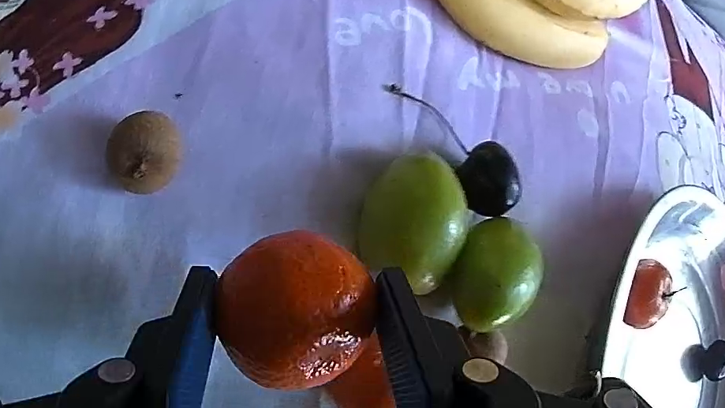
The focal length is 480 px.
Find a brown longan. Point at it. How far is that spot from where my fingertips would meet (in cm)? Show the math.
Where the fingertips would meet: pixel (291, 282), depth: about 13.1 cm
Brown longan: pixel (143, 151), depth: about 14.5 cm
Ahead = object depth - fingertip depth = 14.5 - 13.1 = 1.4 cm
Right of the fingertips: about -4.6 cm
Down from the fingertips: about -3.6 cm
Total distance = sqrt(ahead^2 + right^2 + down^2) = sqrt(1.4^2 + (-4.6)^2 + (-3.6)^2) = 6.0 cm
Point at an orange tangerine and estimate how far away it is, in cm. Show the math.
Position in the image: (285, 293)
Edge pixels: (216, 310), (375, 310)
Span in the image = 375 - 216 = 159 px
Physical span: about 3.8 cm
Depth = focal length * physical span / span in the image = 480 * 3.8 / 159 = 11.5 cm
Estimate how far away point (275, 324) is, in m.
0.10
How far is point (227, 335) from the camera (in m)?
0.11
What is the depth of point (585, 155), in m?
0.23
